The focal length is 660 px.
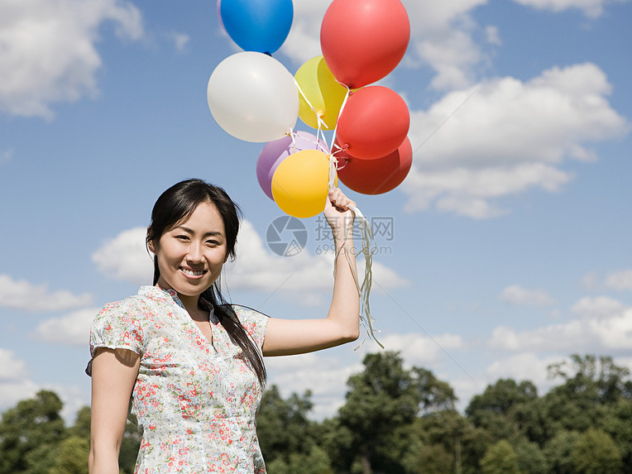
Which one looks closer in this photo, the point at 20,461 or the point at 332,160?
the point at 332,160

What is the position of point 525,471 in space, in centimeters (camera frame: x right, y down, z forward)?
(1431, 1597, 4439)

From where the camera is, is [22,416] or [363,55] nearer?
[363,55]

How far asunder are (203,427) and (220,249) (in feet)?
2.04

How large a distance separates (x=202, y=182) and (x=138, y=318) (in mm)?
554

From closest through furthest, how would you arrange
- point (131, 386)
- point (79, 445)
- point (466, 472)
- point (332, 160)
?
point (131, 386), point (332, 160), point (79, 445), point (466, 472)

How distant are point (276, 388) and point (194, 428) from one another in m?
47.9

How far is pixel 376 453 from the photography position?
4779cm

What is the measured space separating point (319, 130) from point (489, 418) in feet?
172

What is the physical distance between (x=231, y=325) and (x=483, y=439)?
4789 cm

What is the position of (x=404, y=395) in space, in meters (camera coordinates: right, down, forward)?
(6.58, 11.78, 48.75)

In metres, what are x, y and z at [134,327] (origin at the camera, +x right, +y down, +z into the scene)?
(-0.59, 0.29, 2.14)

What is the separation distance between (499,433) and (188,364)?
52582mm

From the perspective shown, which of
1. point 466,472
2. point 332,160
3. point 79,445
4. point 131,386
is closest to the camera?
point 131,386

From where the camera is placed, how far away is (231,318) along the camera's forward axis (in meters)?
2.53

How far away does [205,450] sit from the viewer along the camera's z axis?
2125 mm

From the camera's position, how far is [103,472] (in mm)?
2002

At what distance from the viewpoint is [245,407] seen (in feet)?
7.33

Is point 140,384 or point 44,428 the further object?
point 44,428

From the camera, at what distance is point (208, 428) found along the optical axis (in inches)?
84.2

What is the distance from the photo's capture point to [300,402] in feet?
160

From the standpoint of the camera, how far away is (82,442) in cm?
3657

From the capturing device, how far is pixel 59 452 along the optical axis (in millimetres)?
38204
